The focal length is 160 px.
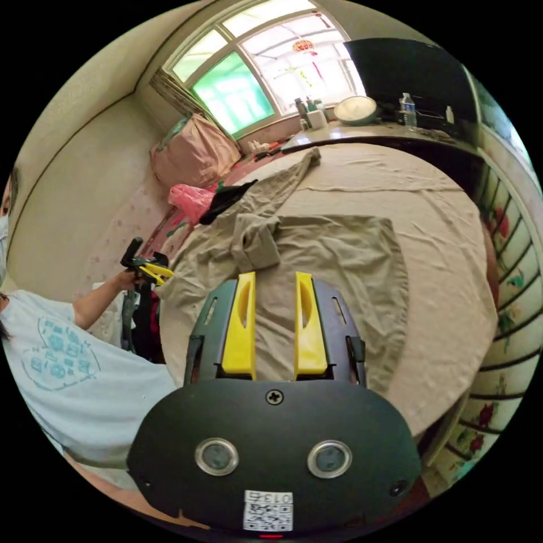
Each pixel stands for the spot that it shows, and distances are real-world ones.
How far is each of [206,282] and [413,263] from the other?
0.606 m

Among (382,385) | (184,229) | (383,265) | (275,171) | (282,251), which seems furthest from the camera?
(184,229)

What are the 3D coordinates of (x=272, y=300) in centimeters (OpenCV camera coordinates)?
(-0.1, 6.2, 38.1)

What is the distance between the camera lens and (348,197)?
0.455 metres

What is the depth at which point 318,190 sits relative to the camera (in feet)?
1.759

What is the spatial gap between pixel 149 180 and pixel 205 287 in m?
2.484

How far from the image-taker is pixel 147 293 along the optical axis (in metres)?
0.677

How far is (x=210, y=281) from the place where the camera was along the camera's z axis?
0.512 metres

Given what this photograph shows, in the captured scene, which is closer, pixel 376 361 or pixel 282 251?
pixel 376 361

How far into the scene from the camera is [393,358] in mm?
207

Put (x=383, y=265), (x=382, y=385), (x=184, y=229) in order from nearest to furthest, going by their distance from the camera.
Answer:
(x=382, y=385) < (x=383, y=265) < (x=184, y=229)

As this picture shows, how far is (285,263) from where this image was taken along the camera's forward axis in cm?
41.8

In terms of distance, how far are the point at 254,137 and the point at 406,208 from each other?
1895 mm

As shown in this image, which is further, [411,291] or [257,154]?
[257,154]

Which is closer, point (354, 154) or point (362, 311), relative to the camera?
point (362, 311)

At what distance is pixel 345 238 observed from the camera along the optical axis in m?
0.377

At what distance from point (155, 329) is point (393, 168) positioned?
126.3 cm

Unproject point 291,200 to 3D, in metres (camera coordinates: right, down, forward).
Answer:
(0.074, -0.290, 0.571)

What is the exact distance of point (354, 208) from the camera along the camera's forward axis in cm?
42.2

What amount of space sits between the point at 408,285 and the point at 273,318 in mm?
312

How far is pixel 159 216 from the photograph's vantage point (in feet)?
6.574

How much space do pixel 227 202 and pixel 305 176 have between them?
15.83 inches

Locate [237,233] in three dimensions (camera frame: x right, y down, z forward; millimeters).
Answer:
(-107, -128, 471)
